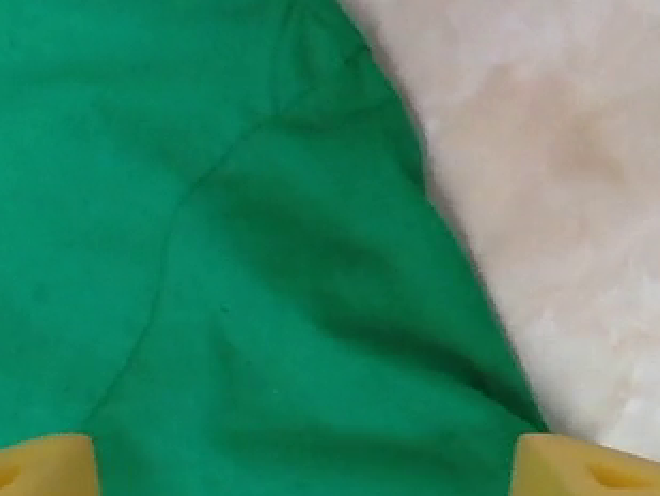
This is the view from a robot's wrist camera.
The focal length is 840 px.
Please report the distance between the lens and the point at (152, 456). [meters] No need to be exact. Roughly 0.27 meters.
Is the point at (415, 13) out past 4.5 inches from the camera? yes
